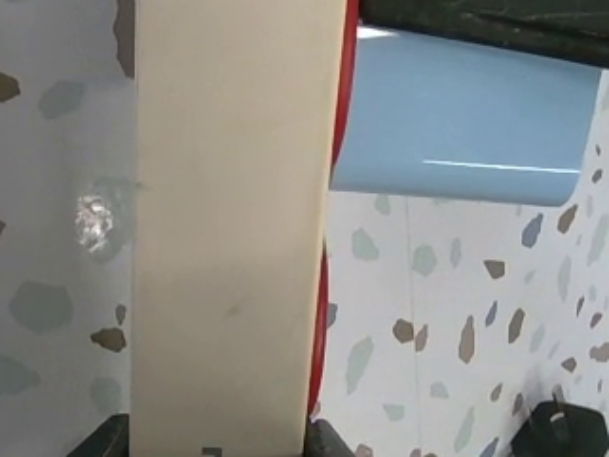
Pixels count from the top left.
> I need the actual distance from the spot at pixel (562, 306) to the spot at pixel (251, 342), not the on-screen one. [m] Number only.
0.287
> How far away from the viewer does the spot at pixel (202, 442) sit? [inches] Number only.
4.4
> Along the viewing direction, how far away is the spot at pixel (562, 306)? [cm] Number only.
36.3
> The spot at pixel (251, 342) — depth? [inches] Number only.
4.3
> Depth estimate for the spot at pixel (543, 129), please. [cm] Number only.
12.6
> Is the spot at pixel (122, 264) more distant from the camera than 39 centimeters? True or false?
False.
